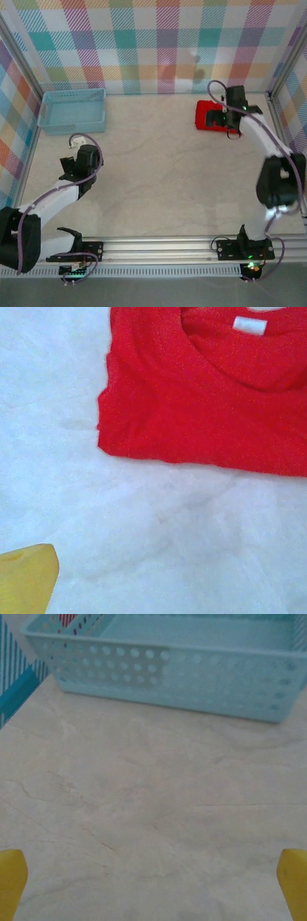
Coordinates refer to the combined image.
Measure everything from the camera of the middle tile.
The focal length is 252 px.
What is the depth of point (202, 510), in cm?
24.0
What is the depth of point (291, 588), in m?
0.22
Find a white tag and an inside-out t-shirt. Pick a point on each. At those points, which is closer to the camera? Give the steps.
White tag: pixel (250, 325), depth ~ 23.9 cm
Inside-out t-shirt: pixel (233, 403), depth ~ 21.6 cm
Comparison: 21.6 < 23.9
Closer to the camera: inside-out t-shirt
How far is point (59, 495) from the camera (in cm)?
25.2
